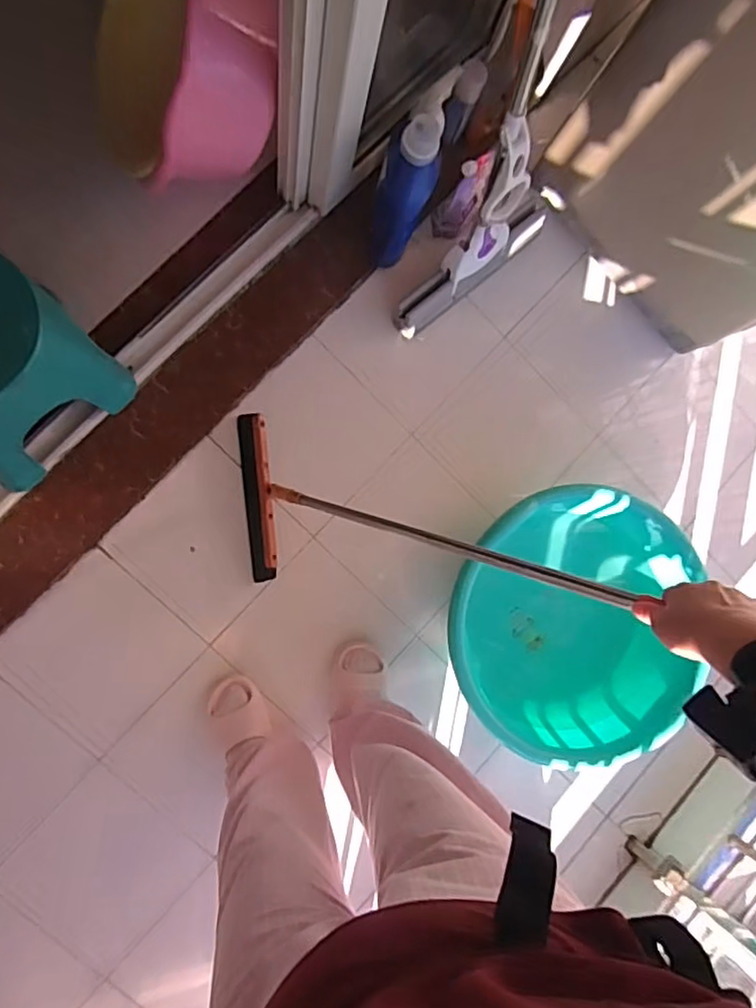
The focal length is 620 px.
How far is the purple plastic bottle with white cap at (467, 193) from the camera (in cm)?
118.2
